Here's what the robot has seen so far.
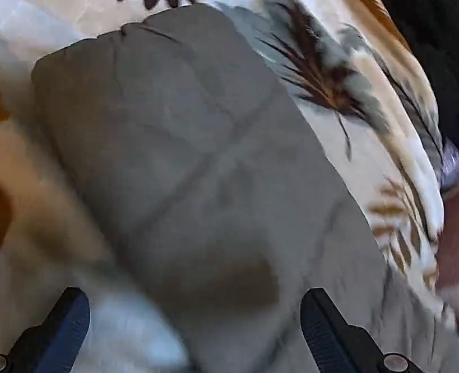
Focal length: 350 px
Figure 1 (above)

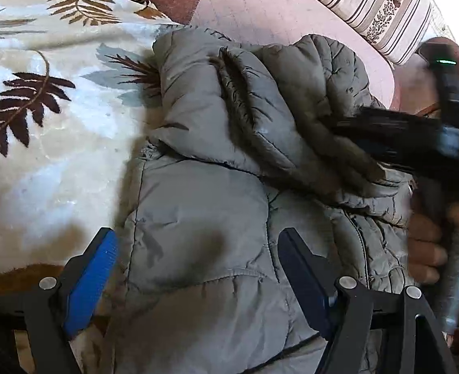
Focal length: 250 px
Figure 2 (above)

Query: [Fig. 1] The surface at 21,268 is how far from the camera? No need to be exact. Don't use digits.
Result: Nine centimetres
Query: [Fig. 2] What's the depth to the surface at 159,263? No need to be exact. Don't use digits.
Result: Thirteen centimetres
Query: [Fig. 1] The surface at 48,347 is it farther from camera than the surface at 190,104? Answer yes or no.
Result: No
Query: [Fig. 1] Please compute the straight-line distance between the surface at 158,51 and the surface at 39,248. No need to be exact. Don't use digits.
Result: Nine centimetres
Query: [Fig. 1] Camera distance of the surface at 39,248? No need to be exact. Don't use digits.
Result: Ten centimetres
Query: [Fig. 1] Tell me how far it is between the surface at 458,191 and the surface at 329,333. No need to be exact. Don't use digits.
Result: Forty-five centimetres
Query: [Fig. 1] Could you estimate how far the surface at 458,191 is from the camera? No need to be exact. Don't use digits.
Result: Forty-two centimetres
